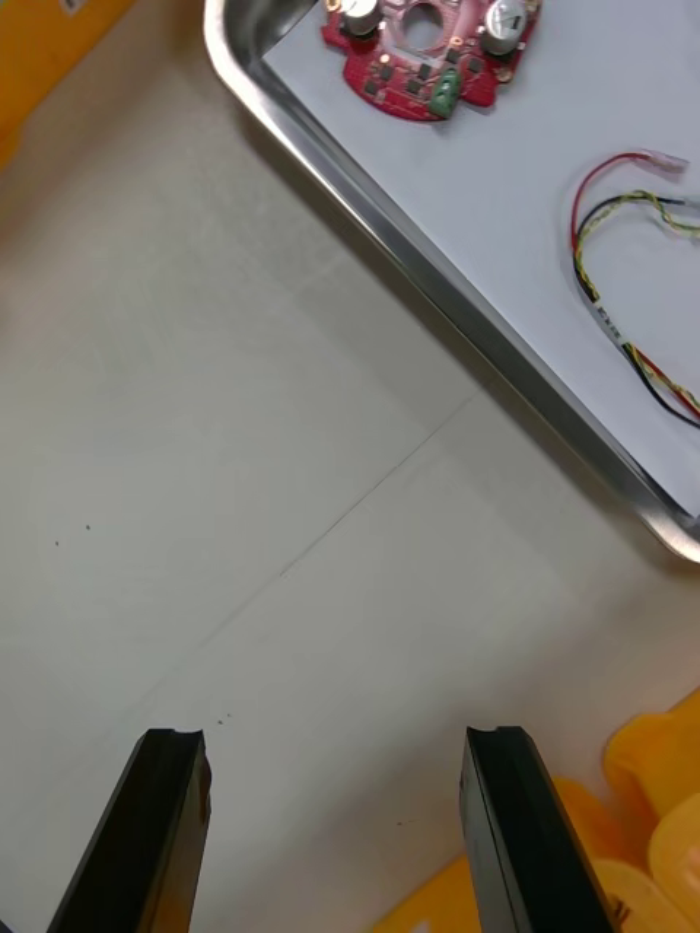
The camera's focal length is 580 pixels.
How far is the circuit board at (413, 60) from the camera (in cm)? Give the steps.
Physical size: about 7.7 cm
Endpoints: (346, 60), (519, 60)
Size in pixels = 519 - 346 = 173 px
Distance = focal length * physical size / size in pixels = 580 * 7.7 / 173 = 25.8 cm
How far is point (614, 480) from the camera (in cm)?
27.6
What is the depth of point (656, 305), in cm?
26.8
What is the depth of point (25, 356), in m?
0.29
